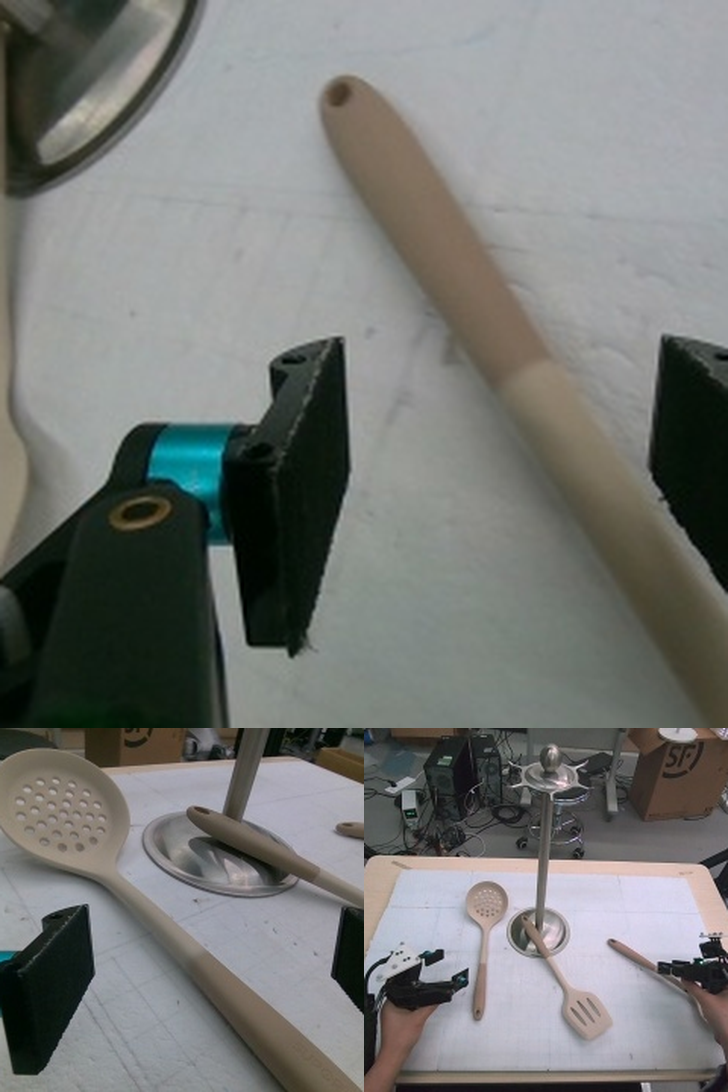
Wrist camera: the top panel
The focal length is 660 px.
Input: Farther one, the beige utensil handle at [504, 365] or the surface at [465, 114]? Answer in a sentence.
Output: The surface at [465, 114] is deeper.
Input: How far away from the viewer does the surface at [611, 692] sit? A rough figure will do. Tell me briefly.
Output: 12 centimeters from the camera.
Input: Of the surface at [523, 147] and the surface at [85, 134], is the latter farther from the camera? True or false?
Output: True.
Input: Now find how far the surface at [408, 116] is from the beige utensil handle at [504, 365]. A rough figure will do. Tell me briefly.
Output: Estimated: 9 centimeters.
